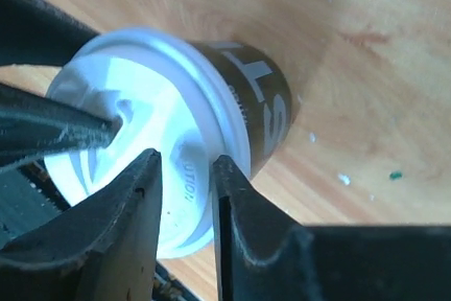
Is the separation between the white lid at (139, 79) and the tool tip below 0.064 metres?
yes
